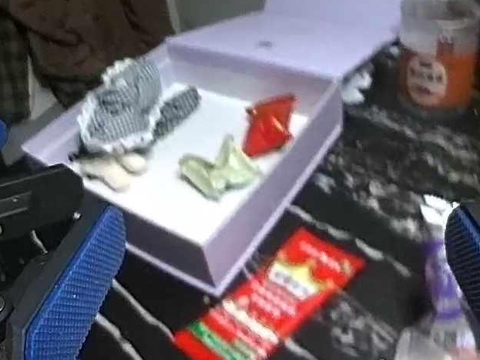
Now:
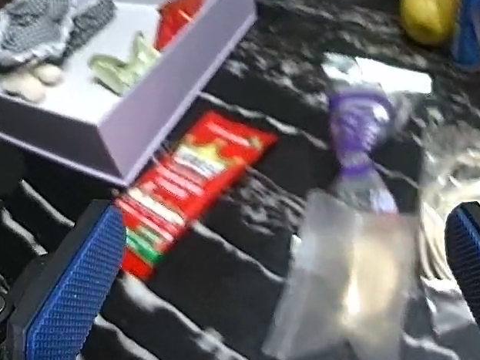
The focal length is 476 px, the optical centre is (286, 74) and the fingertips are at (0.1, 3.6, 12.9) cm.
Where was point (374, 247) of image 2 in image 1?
out of view
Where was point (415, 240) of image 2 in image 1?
out of view
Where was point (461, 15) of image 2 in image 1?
out of view
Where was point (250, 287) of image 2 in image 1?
out of view
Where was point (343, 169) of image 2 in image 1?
[435, 313]
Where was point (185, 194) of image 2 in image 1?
[279, 313]
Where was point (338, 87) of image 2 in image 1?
[432, 229]
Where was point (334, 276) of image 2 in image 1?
out of view
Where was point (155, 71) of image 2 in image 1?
[256, 190]
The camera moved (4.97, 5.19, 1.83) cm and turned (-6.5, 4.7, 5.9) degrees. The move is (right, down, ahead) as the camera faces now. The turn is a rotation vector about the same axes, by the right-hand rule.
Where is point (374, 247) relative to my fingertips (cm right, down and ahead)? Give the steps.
Match in image 1: out of view, so can't triangulate
Estimated depth: about 21.1 cm
Right of the camera: about 4.1 cm
Down from the camera: about 8.2 cm
From the fingertips = (right, down, depth) - fingertips = (4.1, 8.2, 21.1) - (0.1, 3.6, 12.9) = (4.0, 4.6, 8.2) cm
Would closing now pinch that exact spot? no
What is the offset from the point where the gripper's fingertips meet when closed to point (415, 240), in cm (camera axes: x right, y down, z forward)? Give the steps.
Match in image 1: out of view, so can't triangulate
Estimated depth: about 23.0 cm
Right of the camera: about 6.7 cm
Down from the camera: about 8.6 cm
From the fingertips = (right, down, depth) - fingertips = (6.7, 8.6, 23.0) - (0.1, 3.6, 12.9) = (6.6, 5.0, 10.1) cm
Would closing now pinch that exact spot? no
